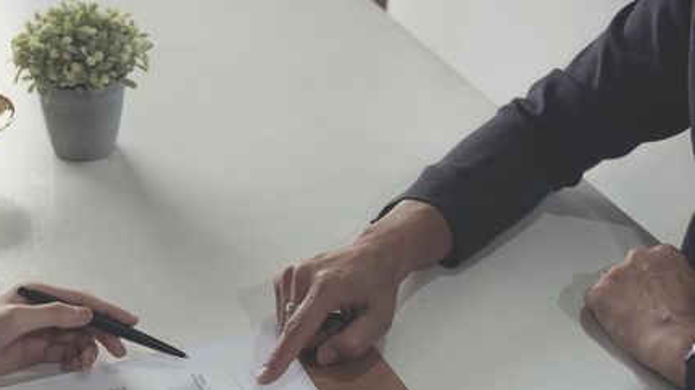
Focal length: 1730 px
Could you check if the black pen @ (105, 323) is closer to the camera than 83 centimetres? no
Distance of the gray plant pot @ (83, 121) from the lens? Somewhere near 159.8 centimetres.
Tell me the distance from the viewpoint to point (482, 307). About 142.5 centimetres from the camera.
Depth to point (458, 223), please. It's 146.2 centimetres away.
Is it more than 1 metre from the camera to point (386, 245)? yes
